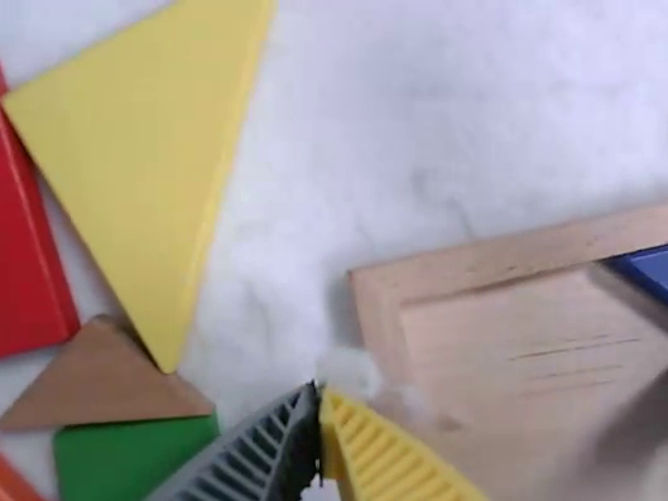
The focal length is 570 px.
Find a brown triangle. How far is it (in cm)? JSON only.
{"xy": [102, 379], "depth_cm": 12.8}
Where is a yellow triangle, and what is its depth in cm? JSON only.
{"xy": [130, 126], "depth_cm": 12.3}
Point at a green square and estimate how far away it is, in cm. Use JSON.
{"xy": [110, 466], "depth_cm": 12.9}
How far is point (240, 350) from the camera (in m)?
0.139
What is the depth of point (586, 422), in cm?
14.5
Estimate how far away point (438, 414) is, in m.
0.142
